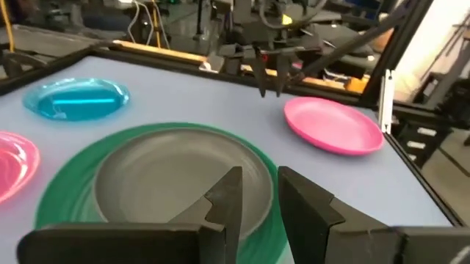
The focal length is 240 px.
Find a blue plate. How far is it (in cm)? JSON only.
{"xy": [74, 99], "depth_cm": 42.1}
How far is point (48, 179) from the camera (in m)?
0.277
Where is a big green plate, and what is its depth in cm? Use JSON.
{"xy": [67, 204], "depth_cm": 22.1}
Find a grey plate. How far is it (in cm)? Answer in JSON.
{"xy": [160, 171], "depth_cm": 28.7}
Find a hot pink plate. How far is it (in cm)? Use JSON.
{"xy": [327, 122], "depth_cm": 51.2}
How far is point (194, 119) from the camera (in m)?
0.431
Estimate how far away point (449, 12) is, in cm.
258.2
